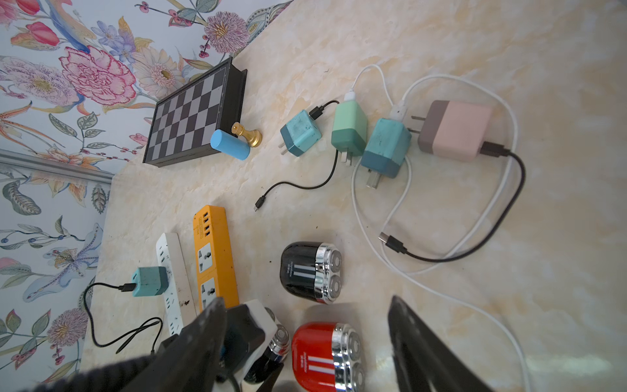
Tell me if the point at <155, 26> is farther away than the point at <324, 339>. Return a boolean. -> true
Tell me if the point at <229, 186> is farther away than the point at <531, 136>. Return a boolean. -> true
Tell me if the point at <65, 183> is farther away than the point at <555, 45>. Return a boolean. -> true
